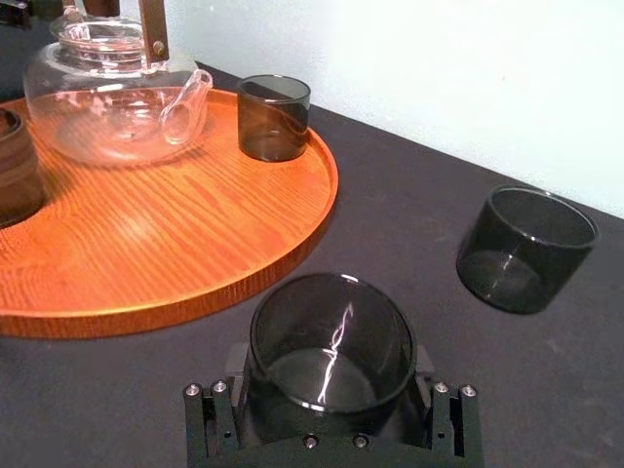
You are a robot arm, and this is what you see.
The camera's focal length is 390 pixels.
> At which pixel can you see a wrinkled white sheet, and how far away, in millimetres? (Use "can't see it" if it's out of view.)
can't see it
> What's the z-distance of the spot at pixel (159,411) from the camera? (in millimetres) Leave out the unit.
176
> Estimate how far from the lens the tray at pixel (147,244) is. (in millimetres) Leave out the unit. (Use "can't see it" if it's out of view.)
258
